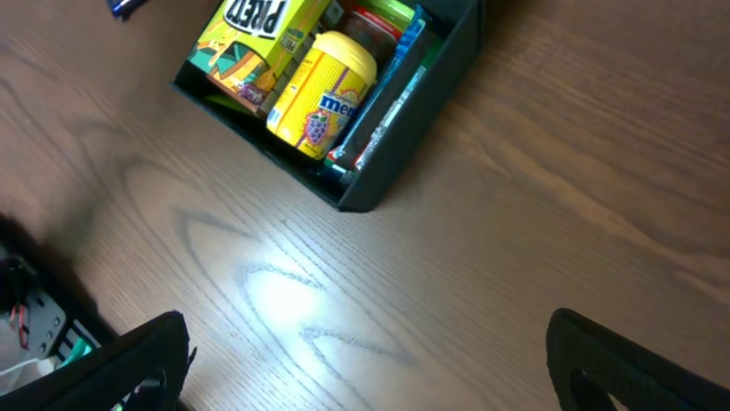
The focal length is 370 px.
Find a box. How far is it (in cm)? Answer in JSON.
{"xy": [358, 198], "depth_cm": 29.4}
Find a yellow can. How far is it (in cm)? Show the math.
Pixel: (333, 79)
Opposite edges: (291, 144), (356, 42)
Size in the image = sqrt((356 - 291)^2 + (144 - 42)^2) = 121 px
Physical size ≈ 9.2 cm
Depth = focal length * physical size / size in the image = 370 * 9.2 / 121 = 28.1 cm
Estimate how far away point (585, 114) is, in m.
0.298
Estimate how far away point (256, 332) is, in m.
0.376
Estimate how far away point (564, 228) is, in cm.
29.9
